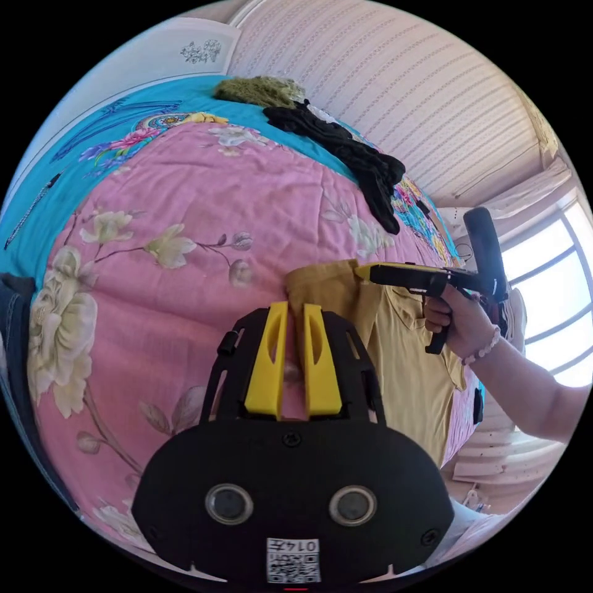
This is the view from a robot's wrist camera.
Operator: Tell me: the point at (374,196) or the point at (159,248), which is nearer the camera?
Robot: The nearer one is the point at (159,248).
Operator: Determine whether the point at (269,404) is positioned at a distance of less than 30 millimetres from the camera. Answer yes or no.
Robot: no
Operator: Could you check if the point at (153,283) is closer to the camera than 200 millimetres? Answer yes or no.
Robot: yes
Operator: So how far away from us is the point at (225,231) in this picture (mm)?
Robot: 171 millimetres.
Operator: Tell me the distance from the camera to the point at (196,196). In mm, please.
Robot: 168 millimetres, roughly.
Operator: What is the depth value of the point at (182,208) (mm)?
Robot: It's about 155 millimetres away.
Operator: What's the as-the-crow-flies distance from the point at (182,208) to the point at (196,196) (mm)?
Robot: Looks like 27 millimetres.
